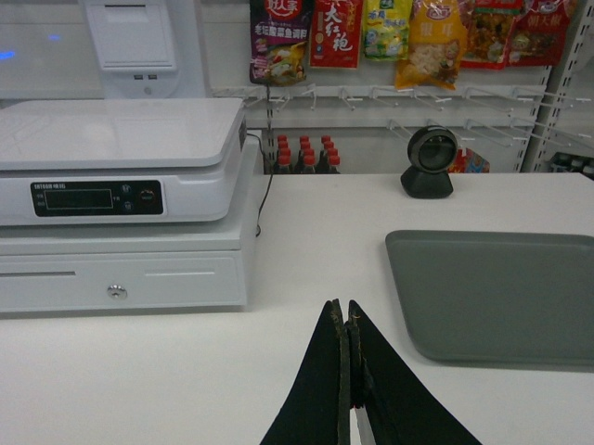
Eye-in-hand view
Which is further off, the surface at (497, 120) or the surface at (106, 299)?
the surface at (497, 120)
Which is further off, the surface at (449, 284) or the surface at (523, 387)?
the surface at (449, 284)
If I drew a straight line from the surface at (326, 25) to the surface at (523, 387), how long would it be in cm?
about 102 cm
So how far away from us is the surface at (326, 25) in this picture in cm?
about 105 cm
